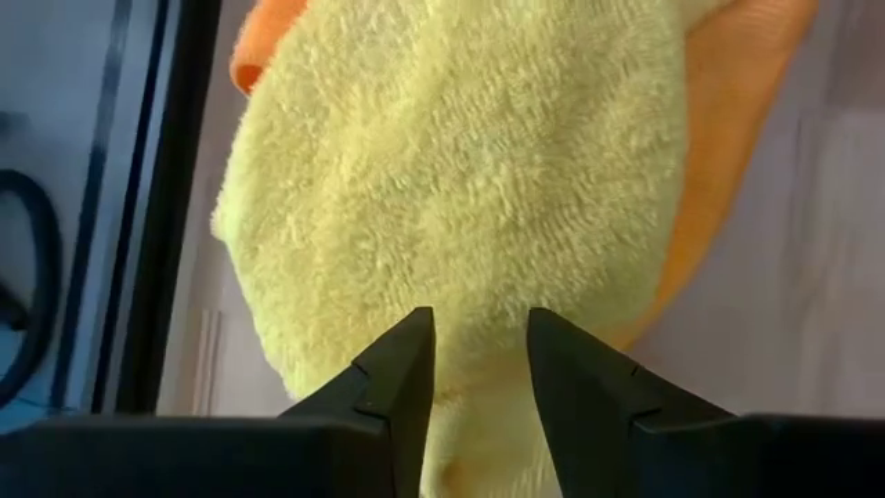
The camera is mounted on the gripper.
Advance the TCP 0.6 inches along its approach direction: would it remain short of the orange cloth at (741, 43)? yes
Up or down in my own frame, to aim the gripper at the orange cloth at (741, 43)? In the end effector's frame, pointing straight at the orange cloth at (741, 43) requires the gripper to move up.
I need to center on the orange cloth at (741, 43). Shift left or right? The orange cloth at (741, 43)? right.
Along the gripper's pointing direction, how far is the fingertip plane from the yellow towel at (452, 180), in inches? Looks like 0.7 inches.
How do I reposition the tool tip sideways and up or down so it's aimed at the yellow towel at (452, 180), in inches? Correction is 0.3 inches to the left and 1.3 inches up.
